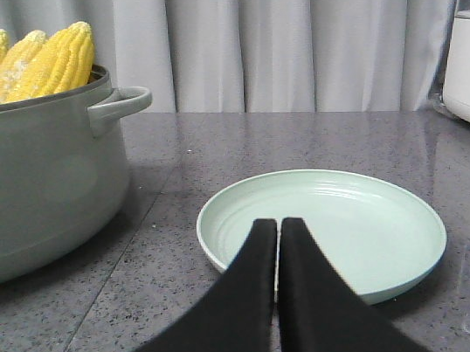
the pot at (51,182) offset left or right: 15.7 cm left.
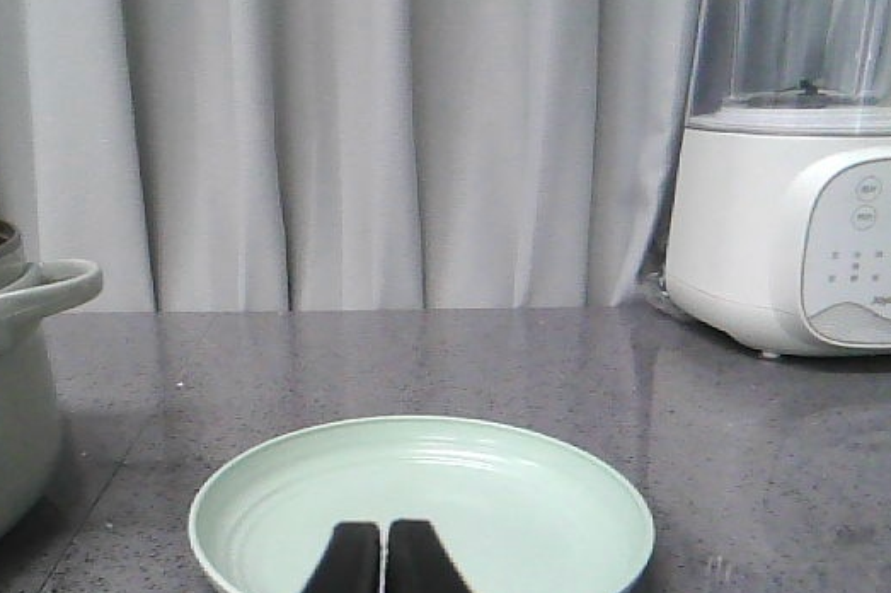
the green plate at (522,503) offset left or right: 6.9 cm right.
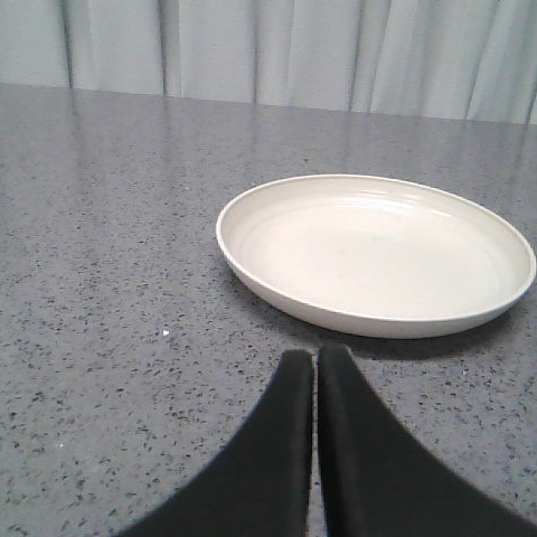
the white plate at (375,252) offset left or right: 4.7 cm right.
